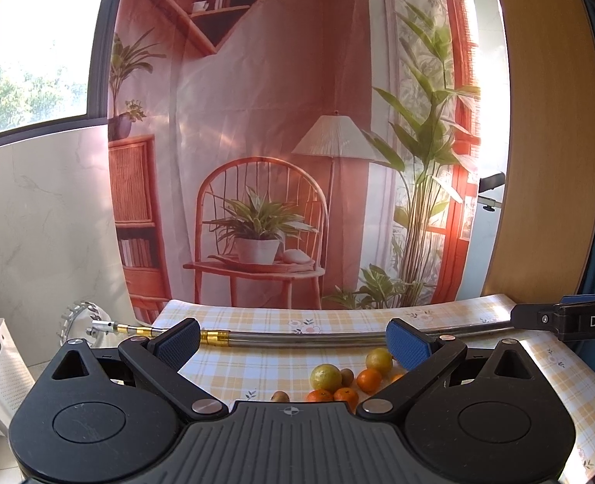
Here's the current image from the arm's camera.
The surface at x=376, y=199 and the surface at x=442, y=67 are 489 millimeters apart.
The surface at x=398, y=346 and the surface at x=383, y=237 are 797 millimeters apart.
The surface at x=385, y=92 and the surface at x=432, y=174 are 285 millimeters apart.
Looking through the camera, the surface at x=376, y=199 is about 843 millimeters away.
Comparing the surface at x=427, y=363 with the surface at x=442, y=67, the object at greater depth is the surface at x=442, y=67.
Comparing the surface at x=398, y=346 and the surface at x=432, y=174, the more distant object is the surface at x=432, y=174.
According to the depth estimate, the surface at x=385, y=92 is 730 millimeters from the camera.
